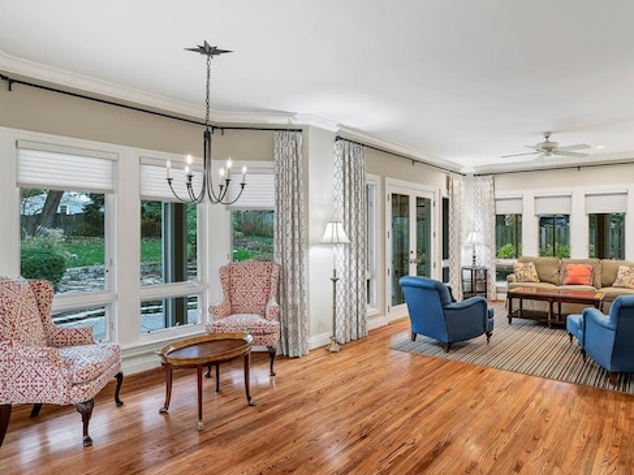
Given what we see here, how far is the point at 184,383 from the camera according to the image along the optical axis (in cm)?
417

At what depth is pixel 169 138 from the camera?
474 centimetres

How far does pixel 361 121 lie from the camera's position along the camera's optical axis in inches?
205

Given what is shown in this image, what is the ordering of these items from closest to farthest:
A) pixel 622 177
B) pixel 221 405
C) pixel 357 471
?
1. pixel 357 471
2. pixel 221 405
3. pixel 622 177

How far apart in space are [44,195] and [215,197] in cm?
160

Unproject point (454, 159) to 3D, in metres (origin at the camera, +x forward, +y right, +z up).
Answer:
(7.78, 2.71, 1.53)

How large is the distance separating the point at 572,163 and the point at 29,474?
860 cm

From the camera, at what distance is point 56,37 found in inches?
126

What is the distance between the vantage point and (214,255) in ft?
16.5

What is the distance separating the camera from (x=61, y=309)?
407cm

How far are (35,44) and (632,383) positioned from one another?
5.92 meters

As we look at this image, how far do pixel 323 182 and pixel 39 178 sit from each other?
2.90 metres

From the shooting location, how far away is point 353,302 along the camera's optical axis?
18.2 ft

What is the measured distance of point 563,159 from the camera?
7.29 m

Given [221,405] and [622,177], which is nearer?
[221,405]

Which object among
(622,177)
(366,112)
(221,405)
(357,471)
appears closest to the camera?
(357,471)

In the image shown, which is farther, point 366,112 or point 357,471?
point 366,112

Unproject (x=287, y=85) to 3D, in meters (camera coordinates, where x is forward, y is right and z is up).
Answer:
(4.02, -0.28, 1.48)

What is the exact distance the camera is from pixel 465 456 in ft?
8.52

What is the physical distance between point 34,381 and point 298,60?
309 cm

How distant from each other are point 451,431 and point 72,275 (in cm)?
378

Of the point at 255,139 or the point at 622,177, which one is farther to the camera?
the point at 622,177

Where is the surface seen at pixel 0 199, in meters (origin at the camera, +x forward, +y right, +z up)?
(3.71, -2.65, 0.32)
